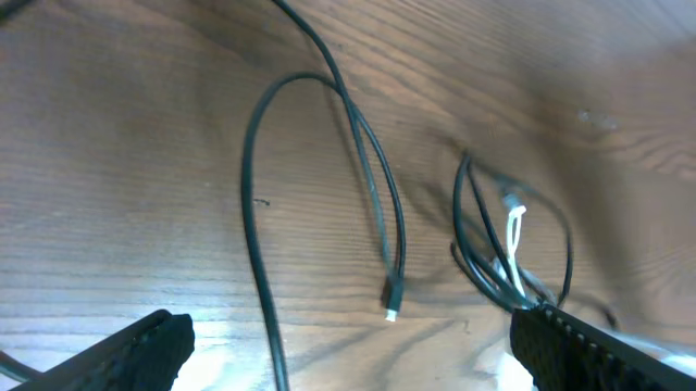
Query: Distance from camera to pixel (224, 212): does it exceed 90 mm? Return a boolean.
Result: true
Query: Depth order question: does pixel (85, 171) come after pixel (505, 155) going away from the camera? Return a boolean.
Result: false
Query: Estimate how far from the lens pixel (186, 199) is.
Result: 214 mm
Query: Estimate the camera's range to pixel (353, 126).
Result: 270 mm
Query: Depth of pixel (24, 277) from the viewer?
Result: 177 mm
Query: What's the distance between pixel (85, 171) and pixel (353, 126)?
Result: 172 mm
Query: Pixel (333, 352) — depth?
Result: 257 mm
